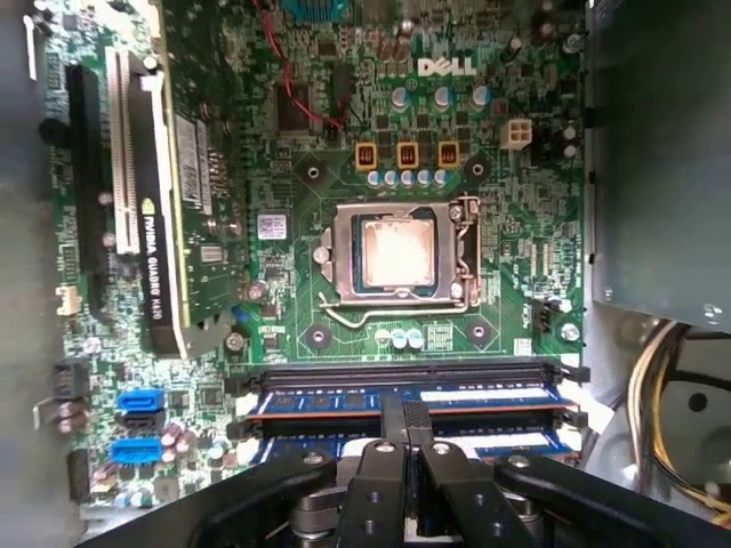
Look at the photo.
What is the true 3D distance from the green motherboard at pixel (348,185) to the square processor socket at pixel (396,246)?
~3.5 centimetres
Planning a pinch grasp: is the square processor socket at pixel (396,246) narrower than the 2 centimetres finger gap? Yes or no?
no
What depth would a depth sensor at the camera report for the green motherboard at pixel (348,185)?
~20.5 centimetres
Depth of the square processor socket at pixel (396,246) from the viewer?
~20.3 centimetres
